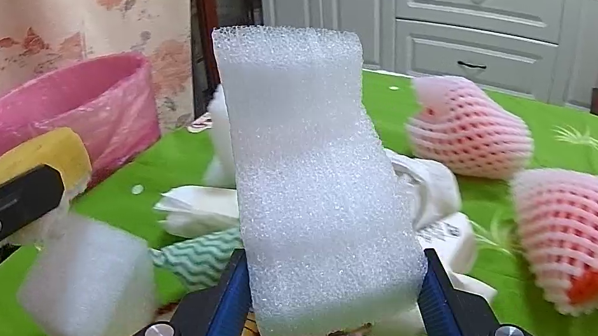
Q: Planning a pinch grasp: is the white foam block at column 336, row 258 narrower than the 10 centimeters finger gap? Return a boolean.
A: true
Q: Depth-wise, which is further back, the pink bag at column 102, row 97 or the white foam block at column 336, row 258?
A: the pink bag
